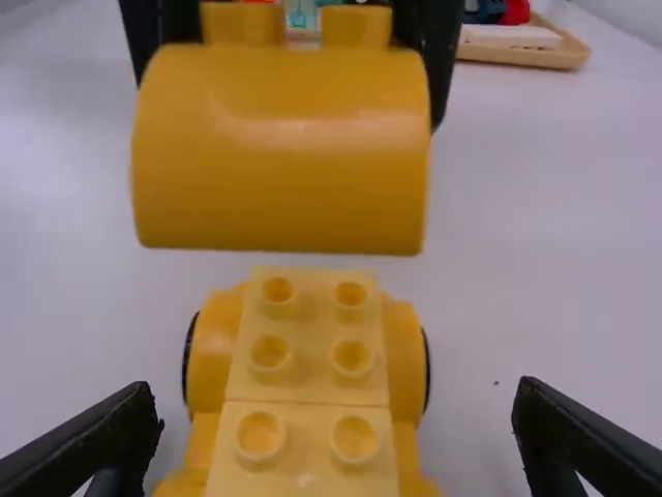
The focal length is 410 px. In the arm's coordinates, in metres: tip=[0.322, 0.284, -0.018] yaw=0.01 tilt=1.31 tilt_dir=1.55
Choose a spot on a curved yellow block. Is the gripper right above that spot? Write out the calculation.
Curved yellow block: at (270, 147)
Going straight down, the gripper lands at: (335, 402)
Error right in the picture ≈ -0.014 m
Error up in the picture ≈ -0.007 m (as if seen from straight overhead; perspective puts the point's pixel above the landing spot)
Picture right, in the arm's axes = (cos(yaw), sin(yaw)) = (cos(0.01), sin(0.01)) = (1.000, 0.010)
Picture up, in the arm's axes = (-sin(yaw), cos(yaw)) = (-0.010, 1.000)
Move = error right × picture right + error up × picture up = -0.014 × (1.000, 0.010) + (-0.007) × (-0.010, 1.000) = (-0.014, -0.007) m
Target = tip + move = (0.322, 0.284) + (-0.014, -0.007) = (0.308, 0.277) m
Length of the move = √((-0.014)² + (-0.007)²) = 0.016 m
Lined up (within 0.02 m)? 0.016 < 0.02, so yes
